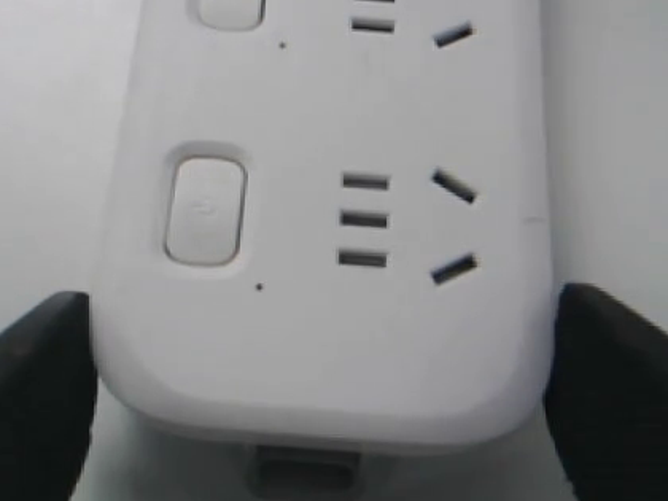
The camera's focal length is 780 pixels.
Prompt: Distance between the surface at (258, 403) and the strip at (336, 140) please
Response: 3.7 cm

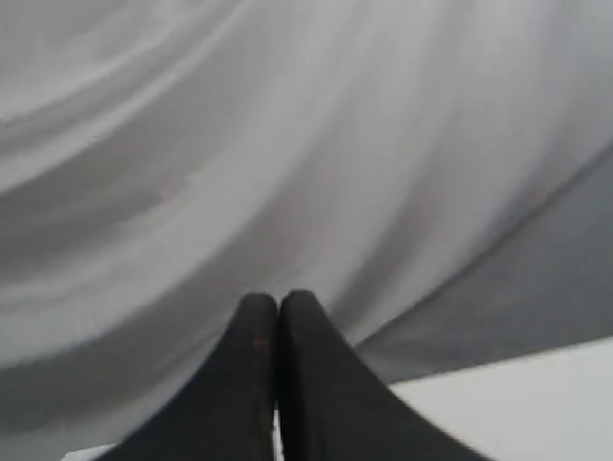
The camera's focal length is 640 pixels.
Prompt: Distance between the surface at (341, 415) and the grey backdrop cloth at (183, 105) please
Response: 110.9 cm

